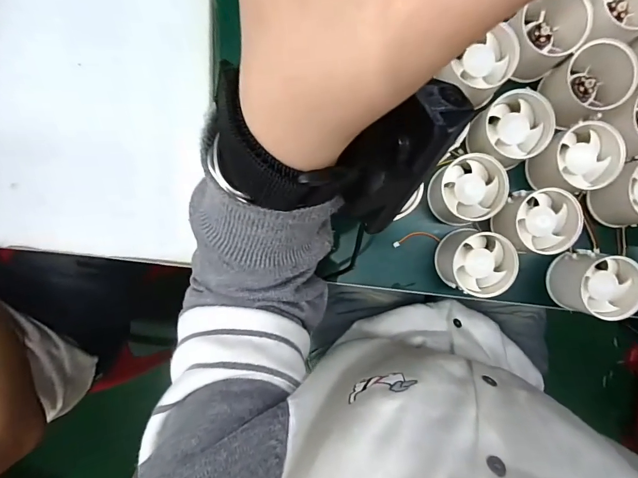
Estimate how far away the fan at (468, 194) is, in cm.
31.3
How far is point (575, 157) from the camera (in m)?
0.29
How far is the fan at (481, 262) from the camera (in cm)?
31.7
